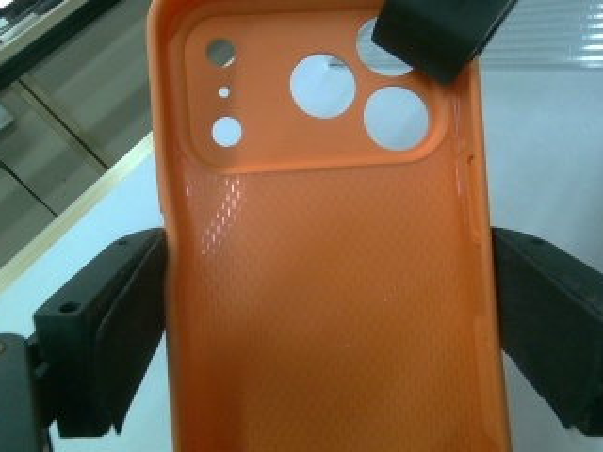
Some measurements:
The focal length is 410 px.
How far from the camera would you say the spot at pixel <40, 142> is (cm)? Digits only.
122

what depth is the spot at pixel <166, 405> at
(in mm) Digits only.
192

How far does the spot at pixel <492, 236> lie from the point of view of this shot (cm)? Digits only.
9

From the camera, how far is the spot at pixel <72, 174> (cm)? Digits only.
131

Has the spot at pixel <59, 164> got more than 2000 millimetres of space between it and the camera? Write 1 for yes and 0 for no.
0

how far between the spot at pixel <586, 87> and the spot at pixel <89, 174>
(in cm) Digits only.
144

